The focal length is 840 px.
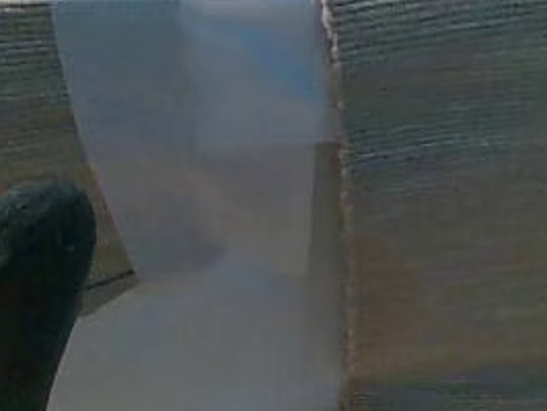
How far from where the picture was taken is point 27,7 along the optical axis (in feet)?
0.464

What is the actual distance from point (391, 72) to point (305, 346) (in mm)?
104

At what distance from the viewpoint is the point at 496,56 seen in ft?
0.491

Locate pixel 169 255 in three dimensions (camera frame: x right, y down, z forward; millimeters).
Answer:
(-24, 12, 197)

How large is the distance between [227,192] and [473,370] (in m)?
0.102

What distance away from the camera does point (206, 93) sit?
15.3 centimetres

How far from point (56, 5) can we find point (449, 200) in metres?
0.087

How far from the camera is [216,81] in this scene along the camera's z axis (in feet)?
0.498

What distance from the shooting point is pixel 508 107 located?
0.158m

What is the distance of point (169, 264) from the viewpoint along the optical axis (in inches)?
7.92

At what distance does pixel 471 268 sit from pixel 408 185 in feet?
0.109

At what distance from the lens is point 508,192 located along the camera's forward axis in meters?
0.173

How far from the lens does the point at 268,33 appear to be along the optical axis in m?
0.146

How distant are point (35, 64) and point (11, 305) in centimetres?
7.8

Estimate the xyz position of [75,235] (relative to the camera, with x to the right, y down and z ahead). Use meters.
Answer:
(-0.024, 0.003, 0.100)

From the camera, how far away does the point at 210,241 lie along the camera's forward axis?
0.193 meters

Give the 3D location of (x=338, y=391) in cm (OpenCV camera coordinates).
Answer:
(1.9, 5.5, 25.2)

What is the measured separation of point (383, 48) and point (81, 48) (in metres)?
0.054
